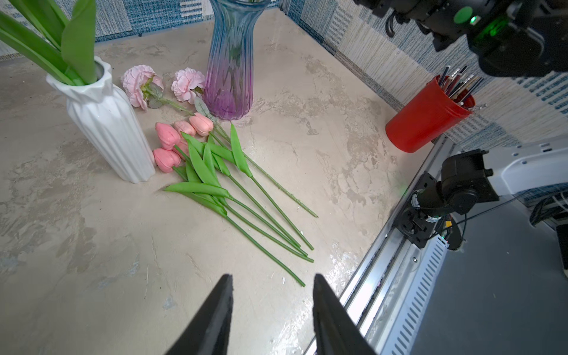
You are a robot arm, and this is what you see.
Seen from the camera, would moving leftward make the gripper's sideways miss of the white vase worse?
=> No
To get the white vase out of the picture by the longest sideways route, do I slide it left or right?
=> Right
